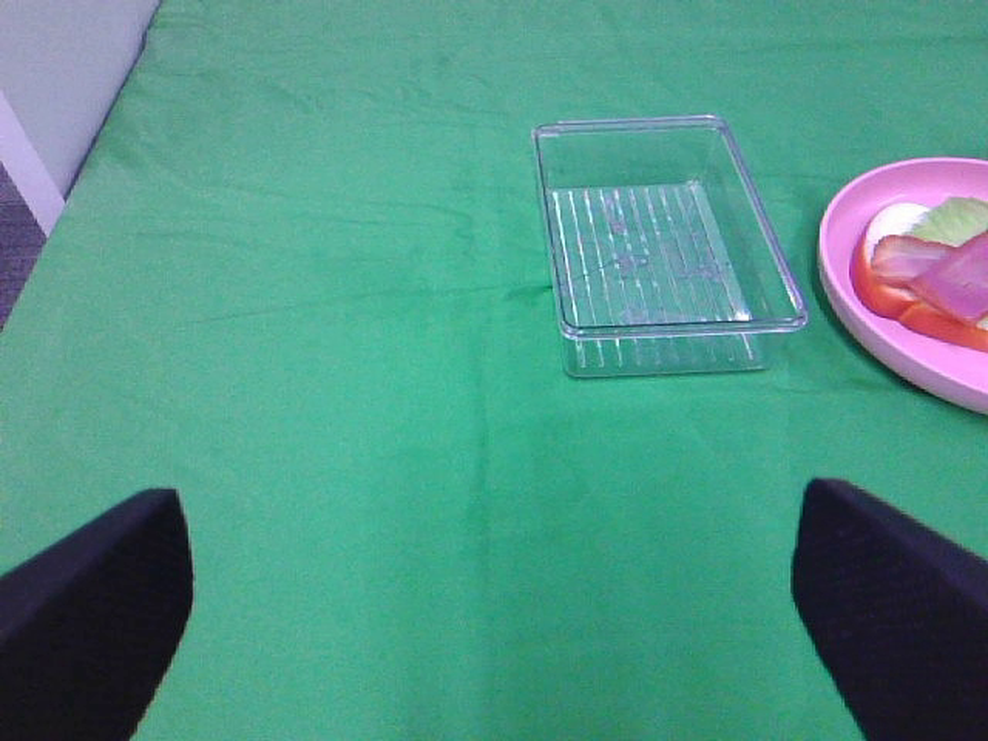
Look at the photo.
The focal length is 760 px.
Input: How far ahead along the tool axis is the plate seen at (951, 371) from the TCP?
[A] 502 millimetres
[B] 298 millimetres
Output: B
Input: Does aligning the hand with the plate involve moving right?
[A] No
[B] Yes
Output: B
